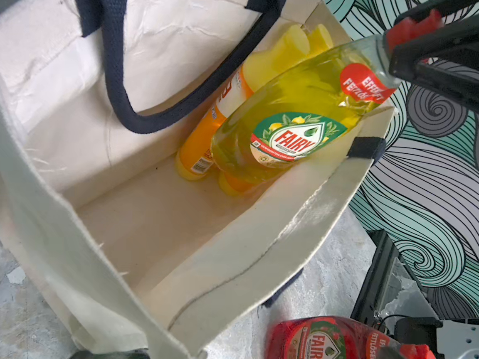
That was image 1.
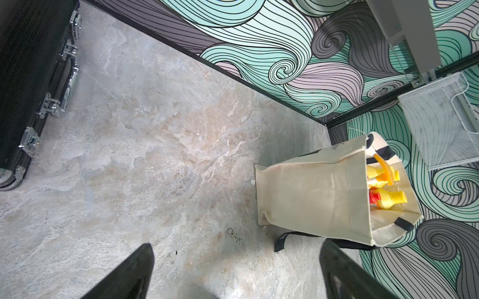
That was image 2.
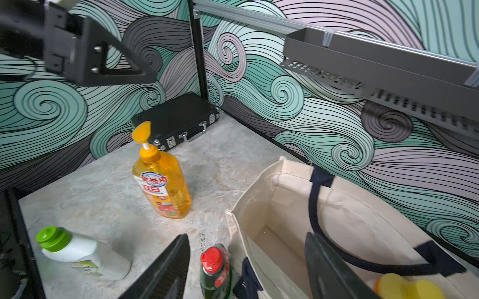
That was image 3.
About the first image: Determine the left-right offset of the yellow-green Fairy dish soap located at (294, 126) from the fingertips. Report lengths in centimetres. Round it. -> It's 5 cm right.
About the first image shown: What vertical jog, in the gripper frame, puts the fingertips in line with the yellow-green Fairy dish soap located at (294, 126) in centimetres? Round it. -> About 3 cm up.
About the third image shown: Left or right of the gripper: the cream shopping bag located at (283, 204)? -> Easy: right.
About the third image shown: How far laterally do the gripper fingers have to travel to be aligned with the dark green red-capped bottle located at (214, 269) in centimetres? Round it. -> 4 cm left to line up with the dark green red-capped bottle located at (214, 269).
